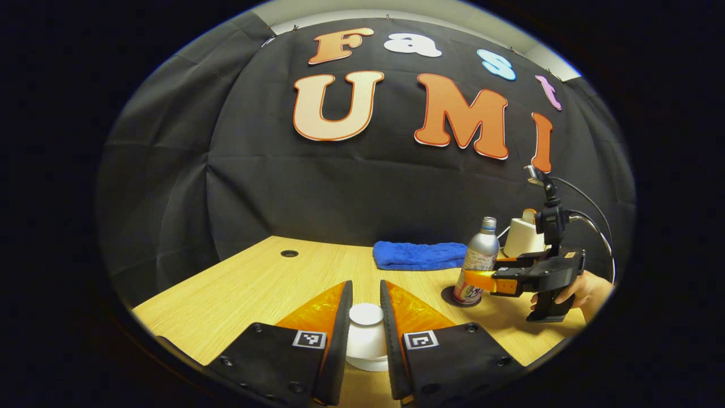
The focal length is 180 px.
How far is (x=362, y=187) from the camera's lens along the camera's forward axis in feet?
1.90

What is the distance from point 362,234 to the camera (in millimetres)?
622

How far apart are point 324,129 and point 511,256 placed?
819mm

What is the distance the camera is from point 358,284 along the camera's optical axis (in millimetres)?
387

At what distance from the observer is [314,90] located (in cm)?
50.2

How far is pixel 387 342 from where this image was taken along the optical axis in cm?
6.5

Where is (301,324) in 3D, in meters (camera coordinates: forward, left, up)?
(0.076, 0.033, -0.072)

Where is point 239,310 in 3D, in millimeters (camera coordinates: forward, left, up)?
(210, 213, -198)

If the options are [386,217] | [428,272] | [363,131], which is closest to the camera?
[428,272]

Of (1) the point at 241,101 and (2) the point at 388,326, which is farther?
(1) the point at 241,101

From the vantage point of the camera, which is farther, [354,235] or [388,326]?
[354,235]

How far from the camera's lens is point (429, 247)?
567mm

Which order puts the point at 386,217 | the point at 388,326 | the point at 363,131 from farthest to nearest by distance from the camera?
the point at 386,217, the point at 363,131, the point at 388,326

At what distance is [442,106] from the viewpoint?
45.9cm

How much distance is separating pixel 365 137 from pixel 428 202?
12.38 inches

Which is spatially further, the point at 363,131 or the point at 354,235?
the point at 354,235

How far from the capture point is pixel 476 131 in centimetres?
46.8

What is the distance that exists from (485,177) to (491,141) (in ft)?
0.49

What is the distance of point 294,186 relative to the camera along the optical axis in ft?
1.92

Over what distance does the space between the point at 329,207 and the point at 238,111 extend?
573 millimetres

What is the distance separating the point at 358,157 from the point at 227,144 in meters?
0.51

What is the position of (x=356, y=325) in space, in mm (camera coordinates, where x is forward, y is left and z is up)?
(88, 4, -79)

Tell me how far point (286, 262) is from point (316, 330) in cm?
44.1
